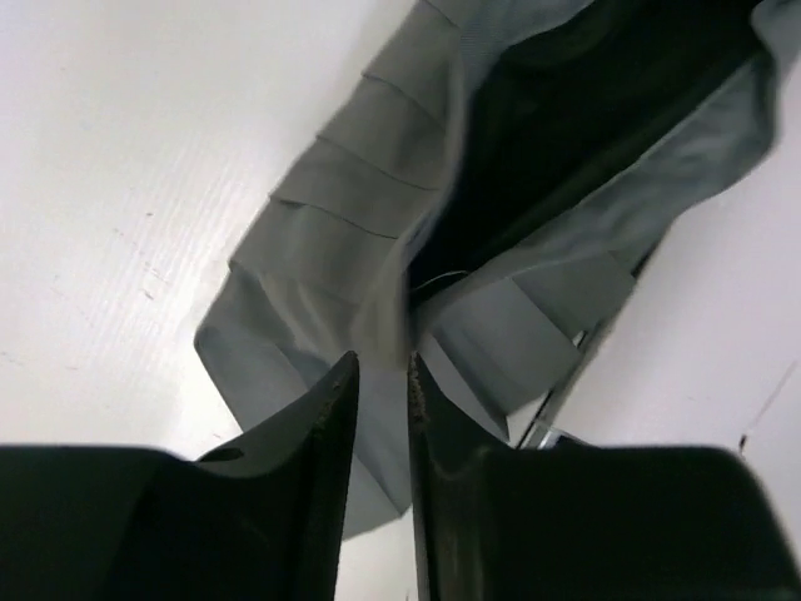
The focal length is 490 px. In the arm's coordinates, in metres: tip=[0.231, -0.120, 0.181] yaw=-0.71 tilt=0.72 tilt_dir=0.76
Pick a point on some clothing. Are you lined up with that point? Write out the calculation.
Clothing: pixel (530, 215)
Going straight down, the gripper lands at: (369, 300)
Gap right in the image ≈ 0.090 m
Gap up in the image ≈ 0.046 m
Image right, in the arm's axes = (cos(yaw), sin(yaw)) = (cos(-0.71), sin(-0.71)) = (0.758, -0.652)
Image up, in the arm's axes = (-sin(yaw), cos(yaw)) = (0.652, 0.758)
Move = gap right * image right + gap up * image up = 0.090 * (0.758, -0.652) + 0.046 * (0.652, 0.758) = (0.098, -0.024) m
Goal = tip + move = (0.231, -0.120) + (0.098, -0.024) = (0.329, -0.144) m
Length of the move = sqrt(0.098^2 + (-0.024)^2) = 0.101 m
Lined up (within 0.02 m)? 0.101 >= 0.02, so no
